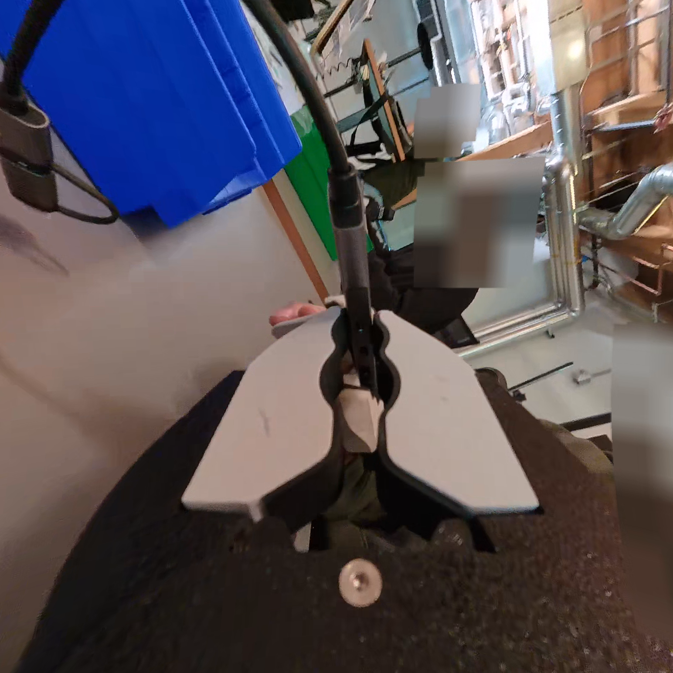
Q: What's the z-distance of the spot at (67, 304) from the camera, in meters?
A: Around 0.180 m.
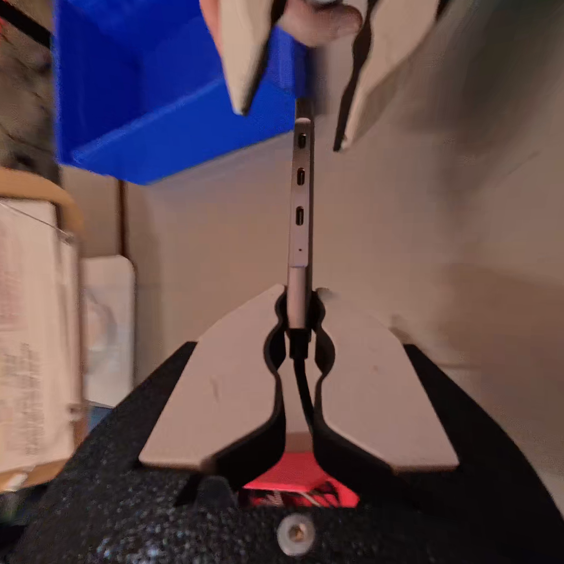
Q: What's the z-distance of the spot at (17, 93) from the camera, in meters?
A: Around 2.442 m.
